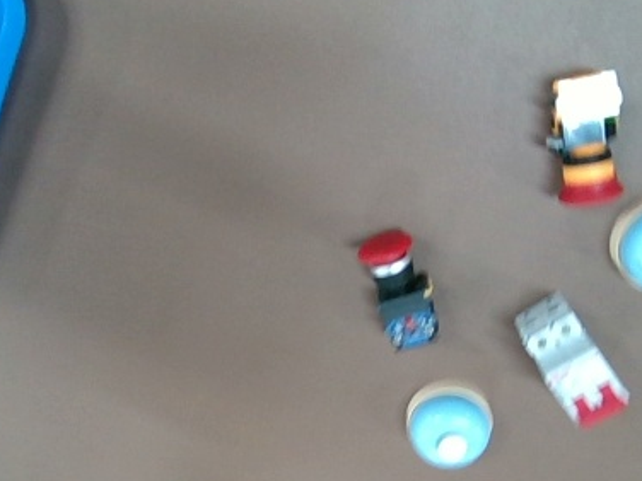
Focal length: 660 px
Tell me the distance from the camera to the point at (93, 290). 50.5 centimetres
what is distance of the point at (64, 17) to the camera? 44.3 centimetres
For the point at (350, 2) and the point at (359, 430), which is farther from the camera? the point at (359, 430)
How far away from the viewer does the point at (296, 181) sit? 46.6 centimetres
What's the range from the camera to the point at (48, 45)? 45.0 centimetres
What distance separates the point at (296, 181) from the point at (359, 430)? 20.8 centimetres
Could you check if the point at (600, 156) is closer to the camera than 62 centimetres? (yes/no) yes
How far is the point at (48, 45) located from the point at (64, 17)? 2.2 centimetres
